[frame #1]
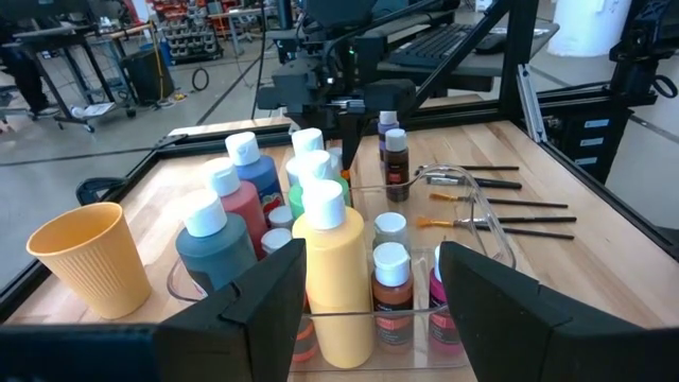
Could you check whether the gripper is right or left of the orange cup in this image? right
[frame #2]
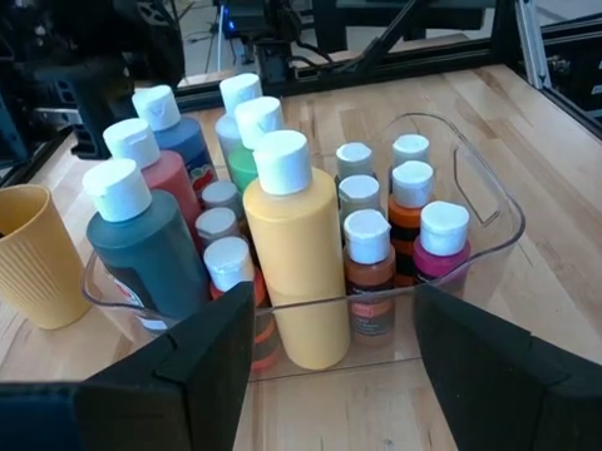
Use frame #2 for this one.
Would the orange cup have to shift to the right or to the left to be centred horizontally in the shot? right
